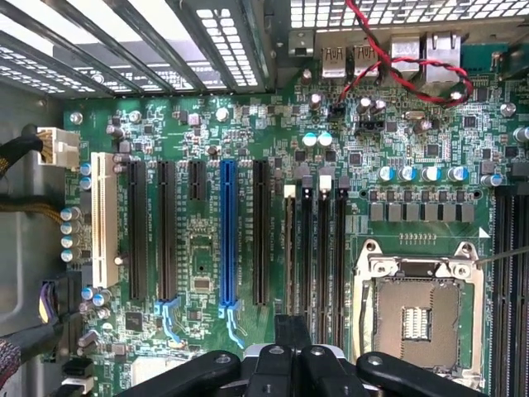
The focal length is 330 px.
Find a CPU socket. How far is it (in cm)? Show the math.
Position in the image: (413, 314)
Opposite edges: (352, 310), (482, 314)
Apparent size = √((482 − 352)² + (314 − 310)²) = 130 px
Physical size ≈ 7.8 cm
Depth = focal length × physical size ÷ apparent size = 330 × 7.8 ÷ 130 = 19.8 cm
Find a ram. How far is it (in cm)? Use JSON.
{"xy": [290, 255], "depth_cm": 20.5}
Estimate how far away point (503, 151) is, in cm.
19.2
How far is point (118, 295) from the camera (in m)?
0.221
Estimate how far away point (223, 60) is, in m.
0.157
